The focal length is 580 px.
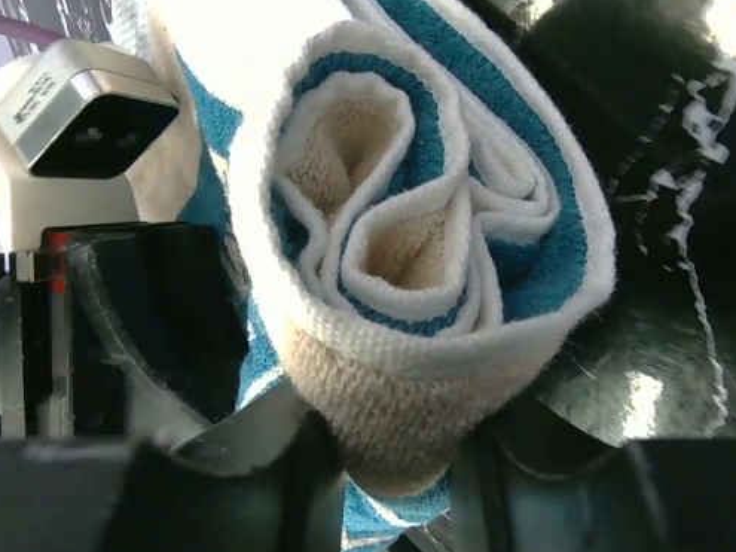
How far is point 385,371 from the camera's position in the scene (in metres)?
0.082

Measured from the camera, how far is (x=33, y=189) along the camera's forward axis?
0.623 ft

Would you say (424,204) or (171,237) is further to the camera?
(171,237)

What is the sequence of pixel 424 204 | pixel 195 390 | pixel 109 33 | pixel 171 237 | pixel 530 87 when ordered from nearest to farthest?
pixel 424 204 < pixel 530 87 < pixel 195 390 < pixel 171 237 < pixel 109 33

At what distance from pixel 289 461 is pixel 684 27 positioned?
0.308ft

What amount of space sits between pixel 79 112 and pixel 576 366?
160mm

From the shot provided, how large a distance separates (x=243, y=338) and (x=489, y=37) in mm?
155

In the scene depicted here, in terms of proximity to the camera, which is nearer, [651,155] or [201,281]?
[651,155]

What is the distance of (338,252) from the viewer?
9.0 centimetres

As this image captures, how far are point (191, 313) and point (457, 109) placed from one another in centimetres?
14.7

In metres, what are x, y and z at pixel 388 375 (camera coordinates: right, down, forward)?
(0.003, 0.014, 0.083)

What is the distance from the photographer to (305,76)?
0.097 metres

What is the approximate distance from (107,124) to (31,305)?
0.063m

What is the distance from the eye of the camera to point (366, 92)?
97 mm

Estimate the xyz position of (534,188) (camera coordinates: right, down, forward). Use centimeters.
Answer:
(3.0, -1.6, 10.4)

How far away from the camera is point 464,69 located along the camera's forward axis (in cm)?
11.8

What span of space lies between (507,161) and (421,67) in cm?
2.3

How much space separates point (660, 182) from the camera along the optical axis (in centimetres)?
10.9

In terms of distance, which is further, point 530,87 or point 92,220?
point 92,220

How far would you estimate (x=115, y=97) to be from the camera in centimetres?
18.1

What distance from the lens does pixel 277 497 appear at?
59mm

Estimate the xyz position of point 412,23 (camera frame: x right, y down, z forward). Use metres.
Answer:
(0.010, -0.054, 0.123)

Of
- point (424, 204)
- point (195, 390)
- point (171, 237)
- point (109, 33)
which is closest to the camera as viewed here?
point (424, 204)
